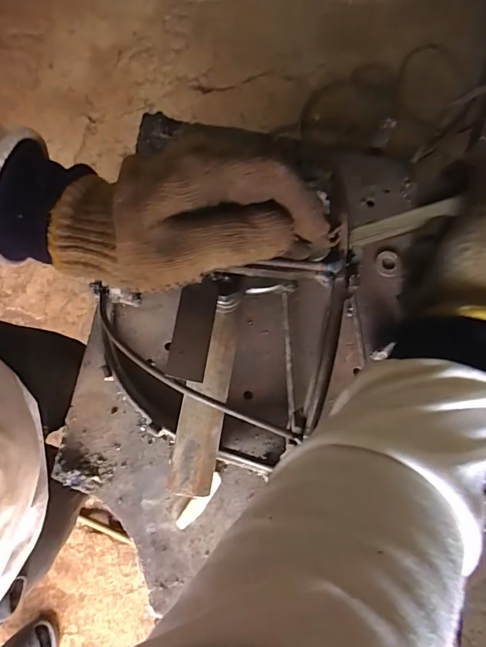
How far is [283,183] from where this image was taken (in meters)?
0.221

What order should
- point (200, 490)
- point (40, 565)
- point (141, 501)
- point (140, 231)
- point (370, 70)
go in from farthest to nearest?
point (370, 70) → point (40, 565) → point (141, 501) → point (200, 490) → point (140, 231)

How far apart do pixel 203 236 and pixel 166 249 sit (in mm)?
20

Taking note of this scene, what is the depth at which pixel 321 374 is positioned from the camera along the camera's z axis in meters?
0.252

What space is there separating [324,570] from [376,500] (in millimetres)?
39

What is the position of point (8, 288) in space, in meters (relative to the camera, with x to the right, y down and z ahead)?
(-0.685, -0.103, 1.227)

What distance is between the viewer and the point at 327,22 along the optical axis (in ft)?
4.421

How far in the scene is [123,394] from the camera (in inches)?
13.81

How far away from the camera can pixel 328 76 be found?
133.5 centimetres

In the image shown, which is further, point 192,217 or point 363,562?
point 192,217

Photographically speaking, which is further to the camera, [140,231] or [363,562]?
[140,231]

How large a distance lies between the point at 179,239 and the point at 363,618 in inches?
7.02

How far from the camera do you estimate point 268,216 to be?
0.723 feet

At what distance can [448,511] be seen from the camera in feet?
0.602

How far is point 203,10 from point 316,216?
5.001ft

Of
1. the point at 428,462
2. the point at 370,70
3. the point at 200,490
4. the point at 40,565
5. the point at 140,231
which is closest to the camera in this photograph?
the point at 428,462

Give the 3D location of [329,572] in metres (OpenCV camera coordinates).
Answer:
(0.033, 0.096, 0.163)

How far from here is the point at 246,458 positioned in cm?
32.6

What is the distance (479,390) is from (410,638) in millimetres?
113

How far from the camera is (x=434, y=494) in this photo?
0.184 m

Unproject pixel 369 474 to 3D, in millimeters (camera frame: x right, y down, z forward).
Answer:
(59, 70, 195)

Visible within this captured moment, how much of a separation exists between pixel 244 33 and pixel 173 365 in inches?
57.76

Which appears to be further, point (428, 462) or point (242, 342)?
point (242, 342)
